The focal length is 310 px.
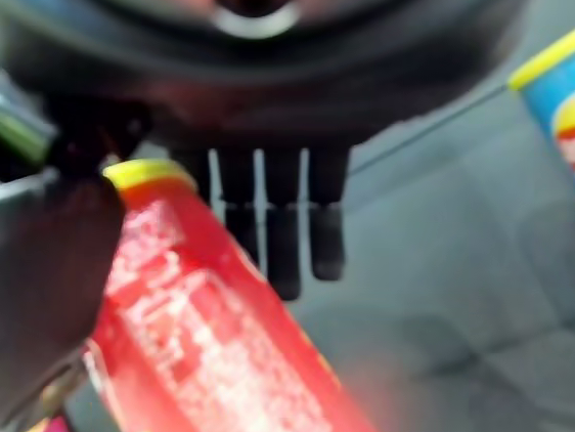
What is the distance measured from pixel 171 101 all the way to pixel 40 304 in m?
0.049

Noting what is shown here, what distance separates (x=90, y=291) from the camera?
0.229 feet

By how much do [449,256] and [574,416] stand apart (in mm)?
143

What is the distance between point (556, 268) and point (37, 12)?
0.366m

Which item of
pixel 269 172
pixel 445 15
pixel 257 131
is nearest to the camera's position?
pixel 445 15

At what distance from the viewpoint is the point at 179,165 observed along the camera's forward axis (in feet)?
0.331

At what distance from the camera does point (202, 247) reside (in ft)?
0.276

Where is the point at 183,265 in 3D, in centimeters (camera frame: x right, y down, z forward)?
(-2.8, 1.3, 8.1)

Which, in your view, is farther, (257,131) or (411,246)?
(411,246)

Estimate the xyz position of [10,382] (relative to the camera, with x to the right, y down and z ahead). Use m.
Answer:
(-0.056, 0.034, 0.059)

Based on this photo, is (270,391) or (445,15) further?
(270,391)

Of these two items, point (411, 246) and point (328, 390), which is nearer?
point (328, 390)

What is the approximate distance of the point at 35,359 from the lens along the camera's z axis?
0.205 feet

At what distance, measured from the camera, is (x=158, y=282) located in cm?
7.9

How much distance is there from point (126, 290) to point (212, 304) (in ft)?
0.073

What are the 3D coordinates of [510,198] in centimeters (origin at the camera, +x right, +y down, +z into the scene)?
(20.1, -1.6, 29.0)

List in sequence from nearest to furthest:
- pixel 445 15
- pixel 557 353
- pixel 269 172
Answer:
pixel 445 15
pixel 269 172
pixel 557 353

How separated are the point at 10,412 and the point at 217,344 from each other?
0.146ft

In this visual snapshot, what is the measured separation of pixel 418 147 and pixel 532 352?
0.202 metres

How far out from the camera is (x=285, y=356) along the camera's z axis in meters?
0.082

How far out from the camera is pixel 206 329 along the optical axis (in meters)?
0.078

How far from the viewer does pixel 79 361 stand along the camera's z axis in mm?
78

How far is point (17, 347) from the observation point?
0.058 meters
